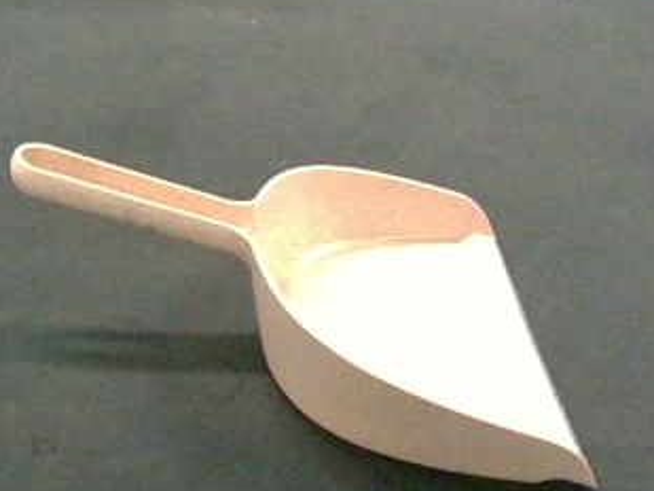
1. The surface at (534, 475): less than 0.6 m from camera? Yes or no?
Yes
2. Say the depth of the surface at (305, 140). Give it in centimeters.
Approx. 73.2 cm
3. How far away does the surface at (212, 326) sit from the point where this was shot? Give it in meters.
Approx. 0.470 m
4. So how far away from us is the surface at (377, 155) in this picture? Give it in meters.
Approx. 0.716 m
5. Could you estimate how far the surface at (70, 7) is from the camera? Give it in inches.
Approx. 40.4 in
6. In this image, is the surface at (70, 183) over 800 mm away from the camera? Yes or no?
No
